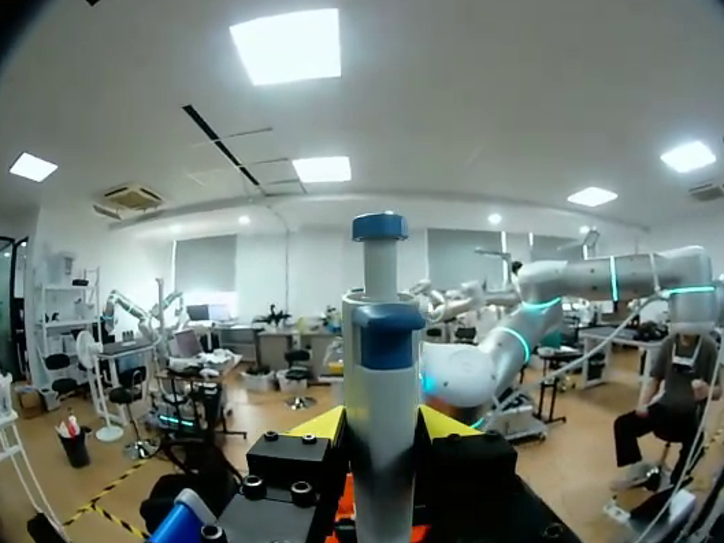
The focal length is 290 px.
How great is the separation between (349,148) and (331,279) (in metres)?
2.970

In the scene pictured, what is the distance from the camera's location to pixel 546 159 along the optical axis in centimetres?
244.2

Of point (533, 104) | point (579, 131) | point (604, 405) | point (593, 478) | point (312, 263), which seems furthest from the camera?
point (312, 263)

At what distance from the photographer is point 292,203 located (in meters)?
3.837

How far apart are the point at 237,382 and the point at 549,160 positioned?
488.1 cm

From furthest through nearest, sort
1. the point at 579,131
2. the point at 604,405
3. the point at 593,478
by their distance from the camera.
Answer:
the point at 604,405 > the point at 579,131 > the point at 593,478

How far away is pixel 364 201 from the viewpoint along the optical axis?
394.7 cm

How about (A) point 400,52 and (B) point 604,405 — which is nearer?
(A) point 400,52

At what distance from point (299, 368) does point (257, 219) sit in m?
2.480

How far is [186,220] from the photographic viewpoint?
13.338 feet

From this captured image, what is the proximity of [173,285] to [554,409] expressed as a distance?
22.614 feet

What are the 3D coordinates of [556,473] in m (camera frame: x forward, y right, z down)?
(1.248, 1.284, 1.317)

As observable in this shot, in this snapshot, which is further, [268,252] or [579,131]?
[268,252]

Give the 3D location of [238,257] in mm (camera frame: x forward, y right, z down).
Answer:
(5349, -2412, -305)

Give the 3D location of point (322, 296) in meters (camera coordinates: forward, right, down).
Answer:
(5.220, -0.718, 0.440)

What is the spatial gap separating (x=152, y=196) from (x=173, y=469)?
10.637ft

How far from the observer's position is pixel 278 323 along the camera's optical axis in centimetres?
443.4

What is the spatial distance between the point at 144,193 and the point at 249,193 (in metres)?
1.490

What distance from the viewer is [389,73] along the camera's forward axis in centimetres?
156.4

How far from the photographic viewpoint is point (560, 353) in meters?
1.956

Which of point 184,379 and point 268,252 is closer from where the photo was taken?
point 184,379

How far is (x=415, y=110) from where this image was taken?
198.3cm

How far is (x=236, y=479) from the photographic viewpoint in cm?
98.8
